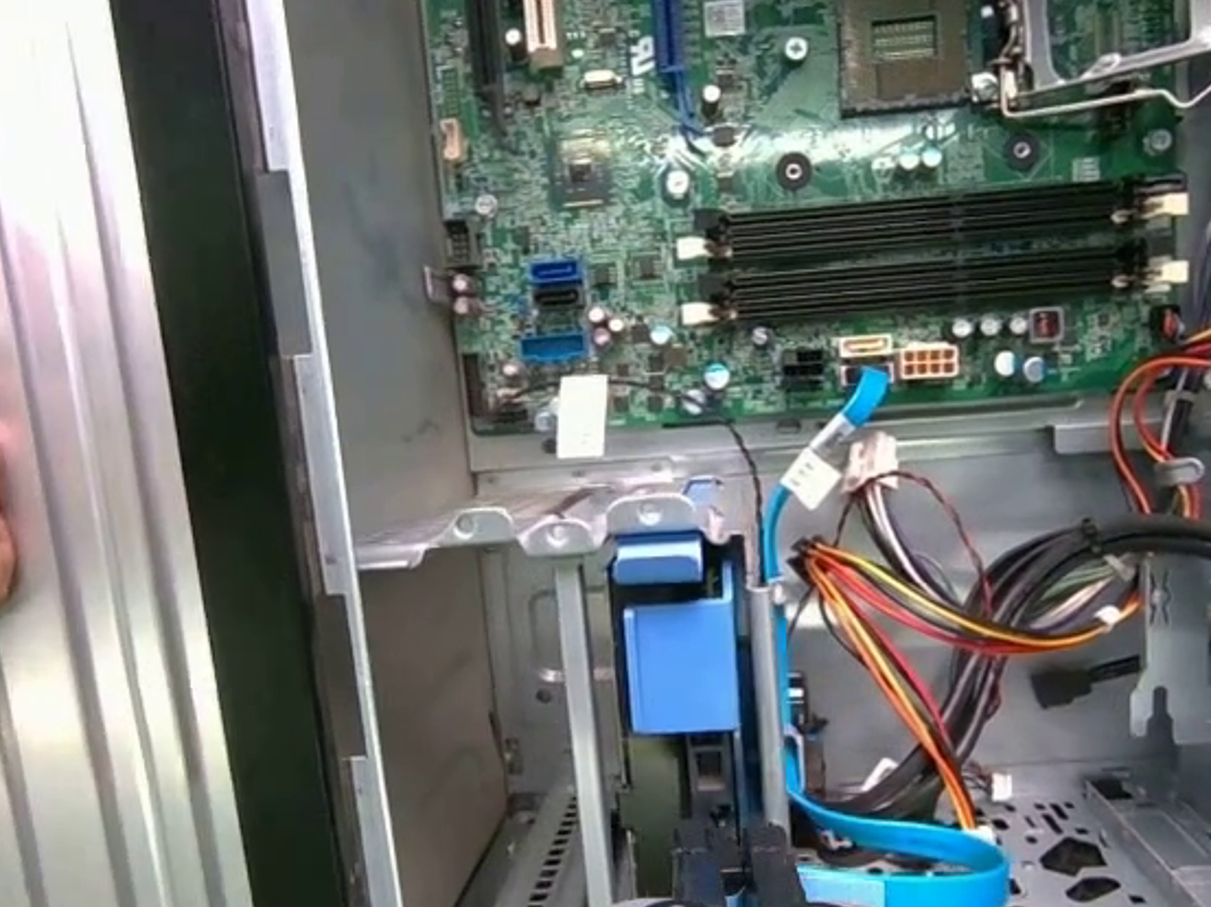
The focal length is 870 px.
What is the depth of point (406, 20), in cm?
28.1
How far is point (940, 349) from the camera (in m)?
0.283
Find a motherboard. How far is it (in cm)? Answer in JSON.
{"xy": [728, 200], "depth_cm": 29.2}
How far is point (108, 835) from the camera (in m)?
0.359
